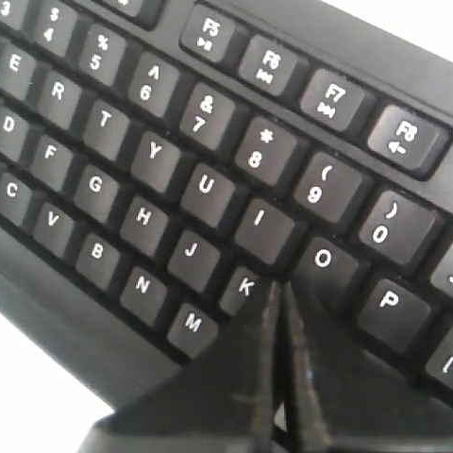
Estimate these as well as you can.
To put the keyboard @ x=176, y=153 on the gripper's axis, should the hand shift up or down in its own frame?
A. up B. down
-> A
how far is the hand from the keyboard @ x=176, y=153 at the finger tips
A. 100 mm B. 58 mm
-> B
